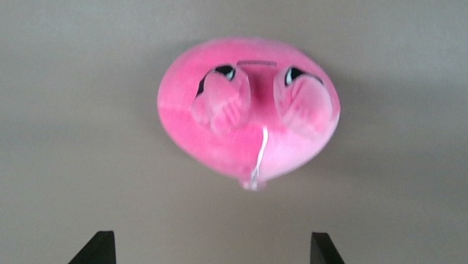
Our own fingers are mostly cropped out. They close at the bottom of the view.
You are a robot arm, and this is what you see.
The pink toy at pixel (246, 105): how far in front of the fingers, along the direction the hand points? roughly 0.090 m
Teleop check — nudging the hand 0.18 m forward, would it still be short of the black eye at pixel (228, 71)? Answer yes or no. no
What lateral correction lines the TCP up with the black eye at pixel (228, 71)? right by 0.006 m
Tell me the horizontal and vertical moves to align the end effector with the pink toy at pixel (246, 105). right by 0.020 m, up by 0.070 m
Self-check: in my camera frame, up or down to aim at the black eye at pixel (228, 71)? up
